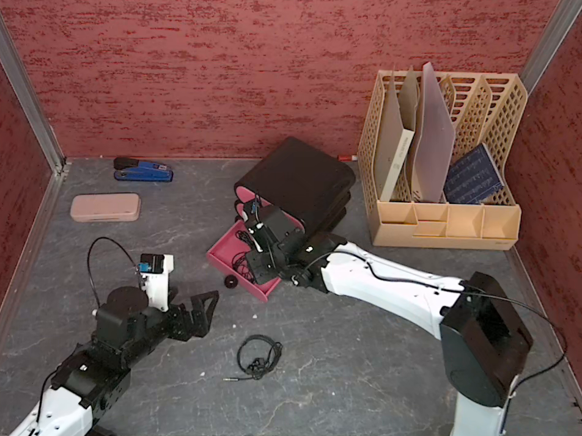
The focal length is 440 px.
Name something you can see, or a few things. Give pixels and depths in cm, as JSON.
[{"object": "black earphones", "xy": [255, 370], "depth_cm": 86.6}, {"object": "beige cardboard folder", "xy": [396, 138], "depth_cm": 88.7}, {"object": "pink pencil case", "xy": [85, 207], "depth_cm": 110.8}, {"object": "translucent plastic folder", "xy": [434, 149], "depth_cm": 103.3}, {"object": "beige file organizer rack", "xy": [434, 152], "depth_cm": 103.3}, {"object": "blue black stapler", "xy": [126, 168], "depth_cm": 117.5}]
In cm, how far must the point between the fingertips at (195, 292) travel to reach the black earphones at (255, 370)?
20.5
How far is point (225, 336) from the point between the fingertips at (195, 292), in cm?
16.0
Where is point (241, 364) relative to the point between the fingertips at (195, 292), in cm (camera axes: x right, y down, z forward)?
8.1, 15.6, 6.9
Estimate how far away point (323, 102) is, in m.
1.121
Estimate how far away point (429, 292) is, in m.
0.520
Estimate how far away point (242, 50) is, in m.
1.002
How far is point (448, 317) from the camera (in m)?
0.482
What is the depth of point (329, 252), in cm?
63.0
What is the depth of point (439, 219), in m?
1.055
